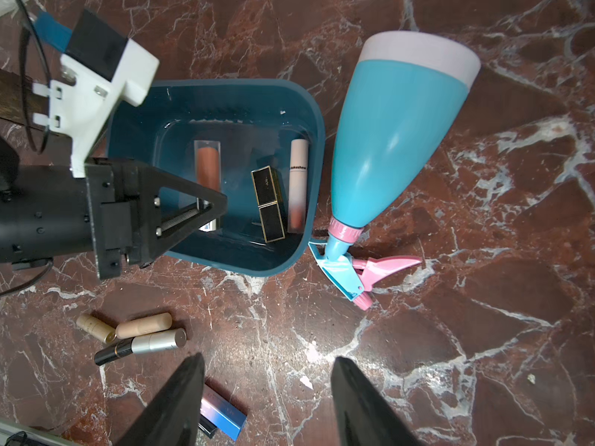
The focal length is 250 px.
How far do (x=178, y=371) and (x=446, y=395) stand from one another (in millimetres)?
274

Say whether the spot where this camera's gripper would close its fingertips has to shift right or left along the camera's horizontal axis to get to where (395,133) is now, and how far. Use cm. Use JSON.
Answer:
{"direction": "right", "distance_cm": 8.1}

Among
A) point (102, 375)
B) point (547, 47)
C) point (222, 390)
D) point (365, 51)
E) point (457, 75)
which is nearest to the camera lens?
point (457, 75)

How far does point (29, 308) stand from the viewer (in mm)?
386

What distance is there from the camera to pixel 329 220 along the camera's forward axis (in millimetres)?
277

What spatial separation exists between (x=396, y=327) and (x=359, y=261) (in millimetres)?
74

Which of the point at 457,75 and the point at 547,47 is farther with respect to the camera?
the point at 547,47

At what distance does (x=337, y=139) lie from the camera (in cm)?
22.3

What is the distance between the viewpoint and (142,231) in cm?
16.0

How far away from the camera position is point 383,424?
65 mm

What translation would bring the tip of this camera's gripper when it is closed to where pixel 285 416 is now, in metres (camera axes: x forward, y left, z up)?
(0.197, 0.004, -0.158)

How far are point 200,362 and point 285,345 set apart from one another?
0.219 meters

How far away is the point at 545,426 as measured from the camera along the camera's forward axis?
24.3cm

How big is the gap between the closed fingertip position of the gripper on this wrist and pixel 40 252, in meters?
0.158

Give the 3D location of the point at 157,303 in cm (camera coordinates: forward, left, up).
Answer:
(32.7, 19.6, -10.5)

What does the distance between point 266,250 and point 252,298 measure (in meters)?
0.061

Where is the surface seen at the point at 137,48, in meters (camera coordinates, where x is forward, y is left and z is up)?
(0.147, 0.102, 0.103)

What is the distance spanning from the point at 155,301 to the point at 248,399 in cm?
17.3

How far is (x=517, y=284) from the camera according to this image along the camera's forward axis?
0.246 m

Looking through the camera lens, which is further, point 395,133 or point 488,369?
point 488,369

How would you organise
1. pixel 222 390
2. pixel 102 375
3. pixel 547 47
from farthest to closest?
pixel 102 375, pixel 222 390, pixel 547 47

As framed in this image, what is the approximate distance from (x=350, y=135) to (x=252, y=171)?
109mm

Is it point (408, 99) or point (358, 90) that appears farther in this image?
point (358, 90)

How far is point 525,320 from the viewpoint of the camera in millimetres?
245

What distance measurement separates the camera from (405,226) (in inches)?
10.36

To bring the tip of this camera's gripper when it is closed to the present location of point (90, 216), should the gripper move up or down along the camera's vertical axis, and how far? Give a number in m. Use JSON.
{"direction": "up", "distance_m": 0.055}

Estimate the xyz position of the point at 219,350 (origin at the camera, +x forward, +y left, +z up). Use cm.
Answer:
(30.8, 10.1, -15.1)
